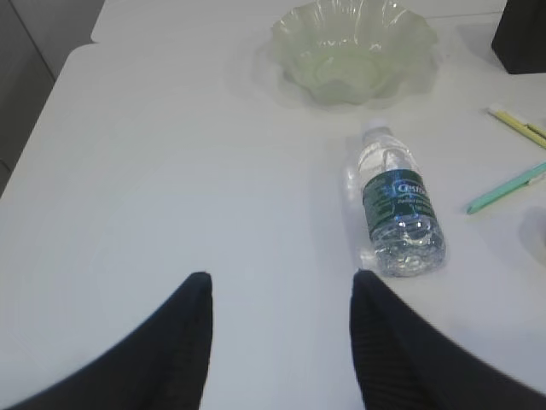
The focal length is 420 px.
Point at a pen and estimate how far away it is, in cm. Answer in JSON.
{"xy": [527, 177], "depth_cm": 44.2}
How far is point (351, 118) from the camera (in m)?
0.54
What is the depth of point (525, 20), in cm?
52.8
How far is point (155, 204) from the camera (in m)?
0.46
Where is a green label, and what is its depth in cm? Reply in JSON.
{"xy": [395, 194], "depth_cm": 37.9}
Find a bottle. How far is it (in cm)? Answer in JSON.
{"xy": [406, 237], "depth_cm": 35.6}
